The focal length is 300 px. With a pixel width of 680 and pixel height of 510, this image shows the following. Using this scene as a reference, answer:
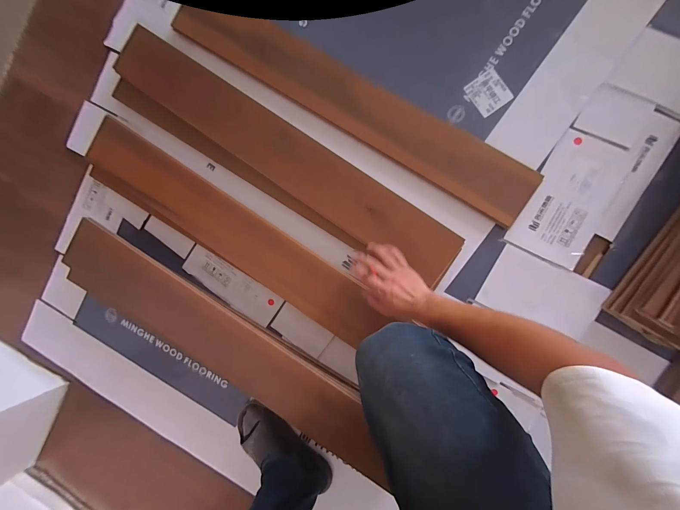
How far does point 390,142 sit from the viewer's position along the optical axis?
2.168 ft

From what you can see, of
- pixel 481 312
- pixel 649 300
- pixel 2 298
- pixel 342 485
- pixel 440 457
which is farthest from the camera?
pixel 2 298

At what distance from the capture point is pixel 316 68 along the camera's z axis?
25.24 inches

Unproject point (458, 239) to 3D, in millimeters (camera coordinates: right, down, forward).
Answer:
(247, -33, 624)

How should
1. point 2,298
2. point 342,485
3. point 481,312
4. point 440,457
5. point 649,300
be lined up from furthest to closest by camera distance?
point 2,298, point 342,485, point 649,300, point 481,312, point 440,457

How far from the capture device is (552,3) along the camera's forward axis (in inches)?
24.48

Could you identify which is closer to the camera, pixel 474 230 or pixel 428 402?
pixel 428 402

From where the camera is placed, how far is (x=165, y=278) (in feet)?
1.982

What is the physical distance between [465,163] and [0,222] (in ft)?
4.509

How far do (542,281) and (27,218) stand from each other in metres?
1.520

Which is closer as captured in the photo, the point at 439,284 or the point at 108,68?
the point at 439,284

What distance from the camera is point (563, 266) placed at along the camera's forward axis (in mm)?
622

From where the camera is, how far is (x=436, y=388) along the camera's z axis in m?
0.371

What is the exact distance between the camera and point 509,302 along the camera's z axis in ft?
2.125

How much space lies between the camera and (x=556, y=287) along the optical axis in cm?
62.6

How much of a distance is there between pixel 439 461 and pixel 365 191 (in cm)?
48.1

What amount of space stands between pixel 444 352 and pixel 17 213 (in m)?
1.345

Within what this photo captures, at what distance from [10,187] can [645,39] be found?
5.556 ft

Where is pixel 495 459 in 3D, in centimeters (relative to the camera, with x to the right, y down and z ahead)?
(17.6, 23.1, 33.8)

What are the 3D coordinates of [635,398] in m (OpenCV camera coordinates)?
(0.231, 0.112, 0.234)

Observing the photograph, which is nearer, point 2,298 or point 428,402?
point 428,402

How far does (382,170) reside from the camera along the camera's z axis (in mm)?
674

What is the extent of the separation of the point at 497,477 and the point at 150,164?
0.849m
